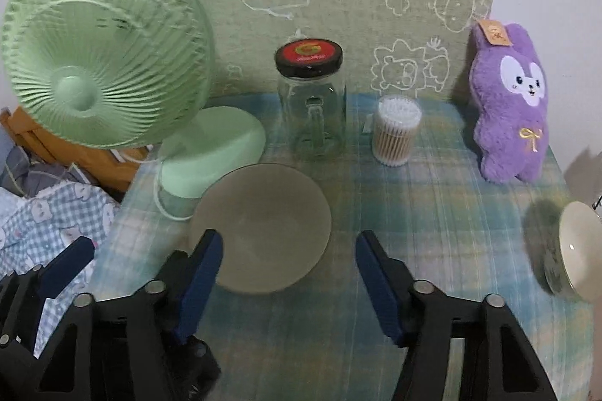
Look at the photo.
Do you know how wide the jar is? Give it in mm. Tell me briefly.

roughly 69 mm

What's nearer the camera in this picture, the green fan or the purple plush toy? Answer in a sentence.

The green fan is the nearer one.

